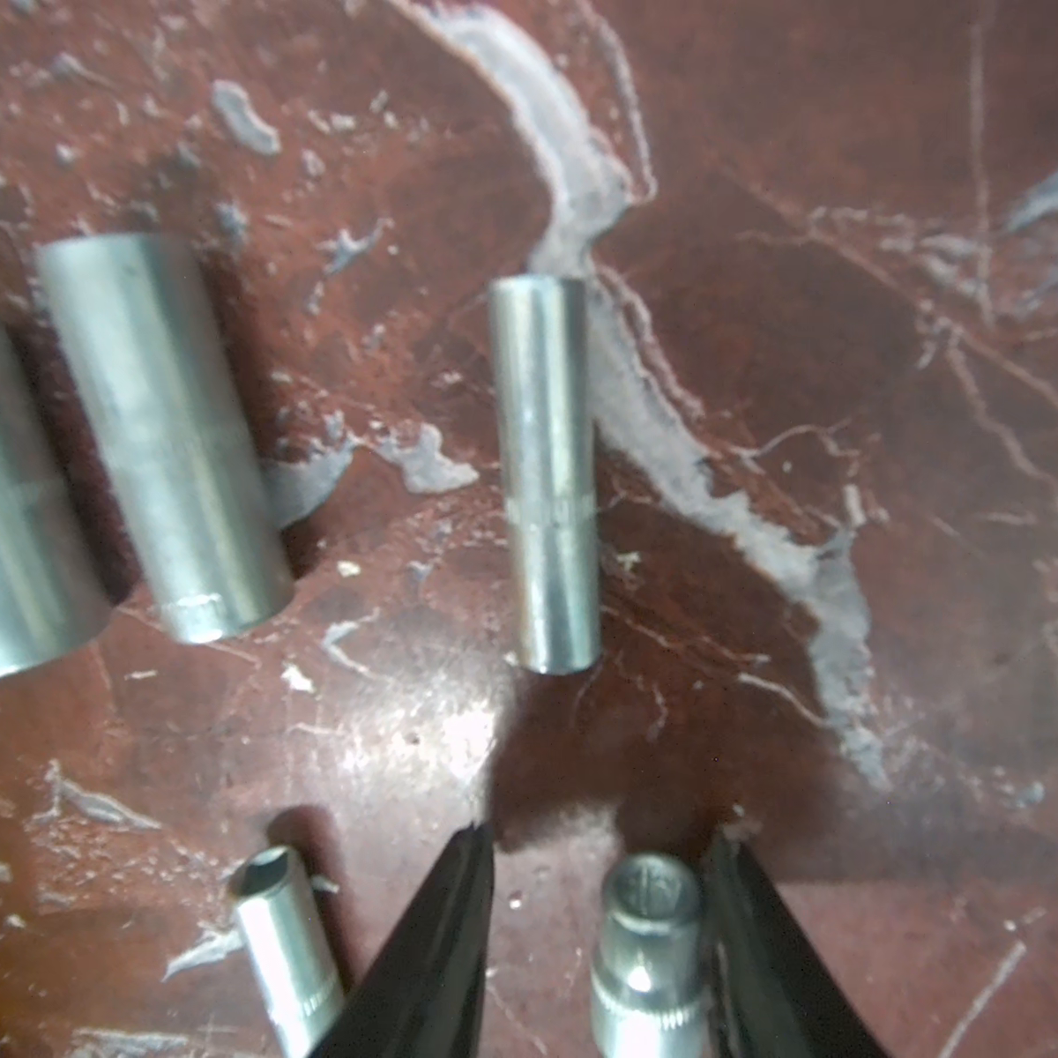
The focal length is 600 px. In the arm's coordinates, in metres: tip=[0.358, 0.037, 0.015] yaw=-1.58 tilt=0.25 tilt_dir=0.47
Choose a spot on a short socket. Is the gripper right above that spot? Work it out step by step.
Short socket: at (650, 914)
Spot straight below the gripper: (598, 836)
Gap right in the picture ≈ 0.009 m
Gap up in the picture ≈ -0.006 m
Picture right, in the arm's axes = (cos(yaw), sin(yaw)) = (cos(-1.58), sin(-1.58)) = (-0.009, -1.000)
Picture up, in the arm's axes = (-sin(yaw), cos(yaw)) = (1.000, -0.009)
Move = gap right × picture right + gap up × picture up = 0.009 × (-0.009, -1.000) + (-0.006) × (1.000, -0.009) = (-0.006, -0.009) m
Goal = tip + move = (0.358, 0.037) + (-0.006, -0.009) = (0.352, 0.028) m
Length of the move = √((-0.006)² + (-0.009)²) = 0.011 m
Lined up (within 0.02 m)? 0.011 < 0.02, so yes
